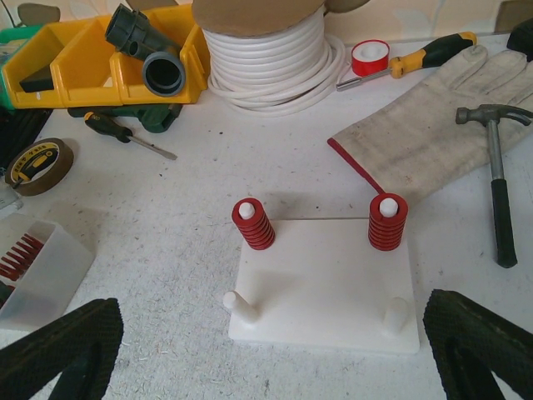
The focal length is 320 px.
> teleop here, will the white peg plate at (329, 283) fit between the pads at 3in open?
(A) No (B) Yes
A
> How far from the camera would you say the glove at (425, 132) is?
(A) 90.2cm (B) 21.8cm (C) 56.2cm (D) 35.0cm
D
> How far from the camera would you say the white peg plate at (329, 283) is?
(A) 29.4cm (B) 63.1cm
A
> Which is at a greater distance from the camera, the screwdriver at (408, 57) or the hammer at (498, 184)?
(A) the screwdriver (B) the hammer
A
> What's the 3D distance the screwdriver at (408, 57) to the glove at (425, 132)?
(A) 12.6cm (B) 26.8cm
A
